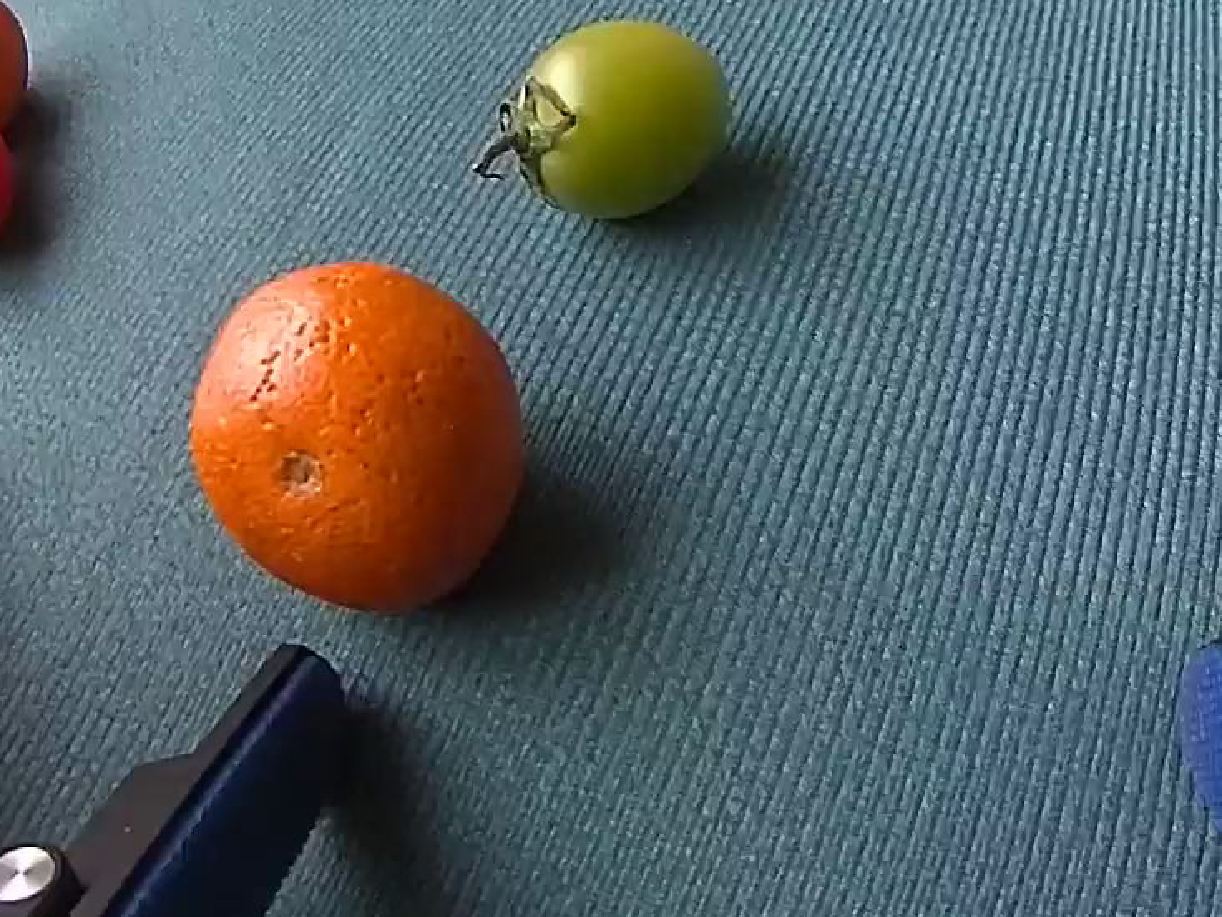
- Someone meant to say 'the right one' of the green tomato @ (x=610, y=123) and the orange @ (x=352, y=409), as the camera sees them, but said 'the left one' by mistake. Which did they intend, the orange @ (x=352, y=409) or the green tomato @ (x=610, y=123)?
= the green tomato
- Which of the green tomato @ (x=610, y=123) or the orange @ (x=352, y=409) has the larger y coordinate if y increases downward in the image?
= the orange
- Swinging the camera to the right, is the orange @ (x=352, y=409) lost from view earlier or later than the middle of the current shot?
= earlier
